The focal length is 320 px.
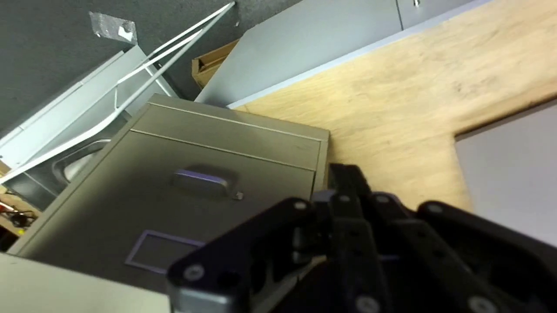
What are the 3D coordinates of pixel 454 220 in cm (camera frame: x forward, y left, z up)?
(11.3, -6.1, -2.2)

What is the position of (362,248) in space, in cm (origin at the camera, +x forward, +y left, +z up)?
(9.1, -2.3, -2.6)

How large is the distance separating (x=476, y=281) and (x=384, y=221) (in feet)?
0.126

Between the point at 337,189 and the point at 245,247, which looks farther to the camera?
the point at 337,189

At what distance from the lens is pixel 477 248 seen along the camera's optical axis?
10.6 cm

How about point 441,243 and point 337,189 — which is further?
point 337,189

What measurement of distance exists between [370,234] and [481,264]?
4.0cm

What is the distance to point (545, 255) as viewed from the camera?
0.314 ft

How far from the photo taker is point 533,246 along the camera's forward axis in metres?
0.100

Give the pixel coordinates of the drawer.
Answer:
(65, 287)

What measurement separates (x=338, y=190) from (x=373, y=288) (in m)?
0.067

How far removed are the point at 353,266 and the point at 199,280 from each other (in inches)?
1.58

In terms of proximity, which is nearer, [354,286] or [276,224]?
[354,286]

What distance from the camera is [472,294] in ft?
0.237

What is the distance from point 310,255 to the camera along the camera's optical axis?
0.412 feet

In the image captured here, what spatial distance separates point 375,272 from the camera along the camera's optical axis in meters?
0.078

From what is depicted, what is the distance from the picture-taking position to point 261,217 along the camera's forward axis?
0.112 metres

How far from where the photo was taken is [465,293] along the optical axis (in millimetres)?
73
